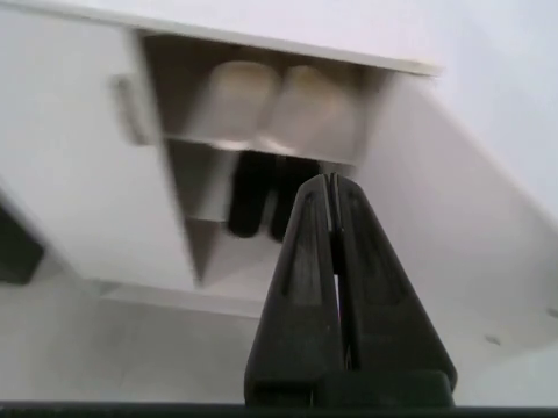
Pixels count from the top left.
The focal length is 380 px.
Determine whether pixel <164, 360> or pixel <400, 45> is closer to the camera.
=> pixel <400, 45>
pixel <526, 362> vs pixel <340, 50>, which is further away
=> pixel <526, 362>
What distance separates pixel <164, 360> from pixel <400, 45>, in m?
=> 0.948
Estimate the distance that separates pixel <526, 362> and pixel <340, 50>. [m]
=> 1.075
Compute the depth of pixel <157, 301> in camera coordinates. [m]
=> 1.106
